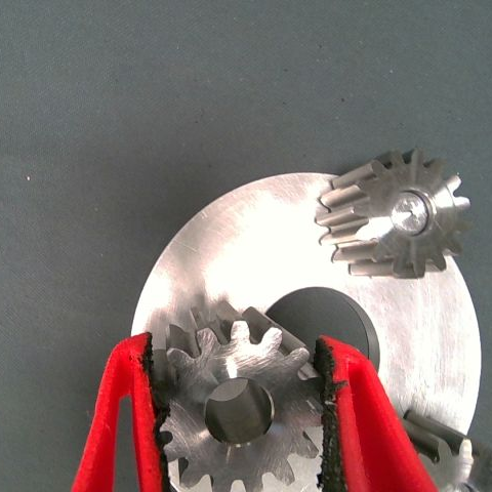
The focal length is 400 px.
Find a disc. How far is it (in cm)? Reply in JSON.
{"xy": [236, 247], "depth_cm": 14.1}
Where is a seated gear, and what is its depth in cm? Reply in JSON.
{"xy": [395, 214], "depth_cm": 12.4}
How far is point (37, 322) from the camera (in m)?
0.14
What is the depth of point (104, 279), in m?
0.14
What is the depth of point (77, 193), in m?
0.14
